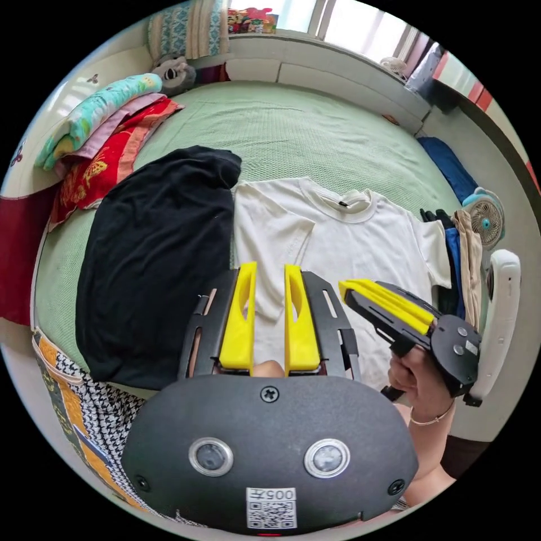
<question>Is the spot at pixel (297, 144) located more distant from the camera compared to the spot at pixel (224, 235)? Reply YES or NO.</question>
<answer>YES</answer>
<question>Depth-wise, the spot at pixel (156, 283) or the spot at pixel (282, 237): which comes first?</question>
<answer>The spot at pixel (156, 283)</answer>
<question>Estimate, in the real 3D scene, the distance from the spot at pixel (282, 237) to the spot at pixel (154, 258). Roughly is fine.</question>
<answer>8 inches</answer>
<question>The spot at pixel (288, 164): less than 20 inches from camera? Reply YES or NO.</question>
<answer>YES</answer>
<question>Guess how far the spot at pixel (226, 257) is from the lens. Roughly is fine.</question>
<answer>9 inches</answer>
